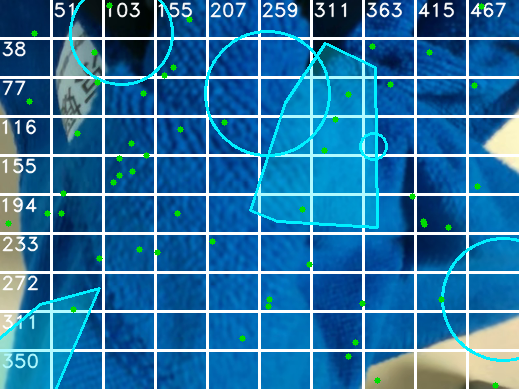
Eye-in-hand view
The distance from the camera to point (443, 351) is 33 cm.
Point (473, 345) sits 33 cm from the camera.
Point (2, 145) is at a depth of 31 cm.
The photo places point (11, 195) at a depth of 30 cm.
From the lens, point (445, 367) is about 33 cm away.
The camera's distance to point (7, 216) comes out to 30 cm.
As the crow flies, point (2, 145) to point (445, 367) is 32 cm.
